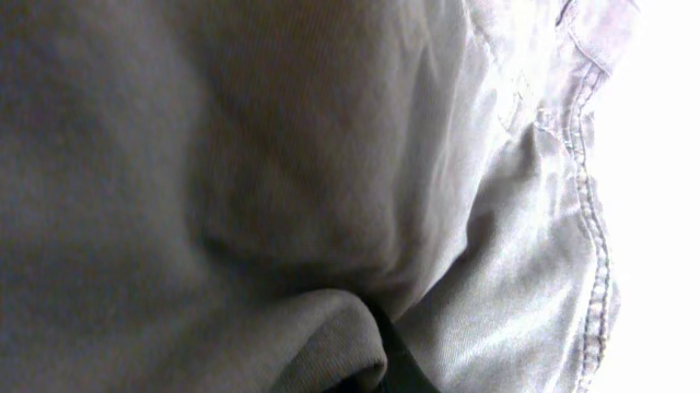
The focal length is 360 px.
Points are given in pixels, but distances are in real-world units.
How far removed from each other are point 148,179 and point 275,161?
0.029 m

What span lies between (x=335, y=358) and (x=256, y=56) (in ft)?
0.233

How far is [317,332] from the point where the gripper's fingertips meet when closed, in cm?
2.2

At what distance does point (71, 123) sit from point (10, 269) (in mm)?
28

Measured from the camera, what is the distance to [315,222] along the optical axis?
0.316ft

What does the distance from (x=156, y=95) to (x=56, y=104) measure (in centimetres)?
1.7

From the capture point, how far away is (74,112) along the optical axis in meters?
0.066

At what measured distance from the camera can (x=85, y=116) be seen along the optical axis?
2.62 inches

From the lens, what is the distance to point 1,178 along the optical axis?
0.061m

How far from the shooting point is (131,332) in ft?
0.242

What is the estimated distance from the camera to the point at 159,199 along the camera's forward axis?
77 mm

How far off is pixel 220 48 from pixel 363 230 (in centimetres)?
5.9

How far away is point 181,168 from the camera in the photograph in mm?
81

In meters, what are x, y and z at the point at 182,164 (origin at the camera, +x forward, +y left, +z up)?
(0.080, 0.039, 0.008)

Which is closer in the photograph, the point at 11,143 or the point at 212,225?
the point at 11,143

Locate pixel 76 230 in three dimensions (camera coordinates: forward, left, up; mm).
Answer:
(68, 53, -6)

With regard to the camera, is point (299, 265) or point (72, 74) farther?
point (299, 265)

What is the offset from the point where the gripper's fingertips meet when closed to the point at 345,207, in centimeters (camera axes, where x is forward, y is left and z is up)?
(0.3, 0.1, 3.1)

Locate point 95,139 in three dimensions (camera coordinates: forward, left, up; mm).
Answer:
(68, 50, 11)

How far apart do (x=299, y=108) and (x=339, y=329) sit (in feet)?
0.177

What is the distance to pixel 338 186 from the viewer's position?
0.316ft

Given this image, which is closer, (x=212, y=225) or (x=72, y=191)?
(x=72, y=191)

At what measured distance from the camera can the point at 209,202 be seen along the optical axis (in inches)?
3.39
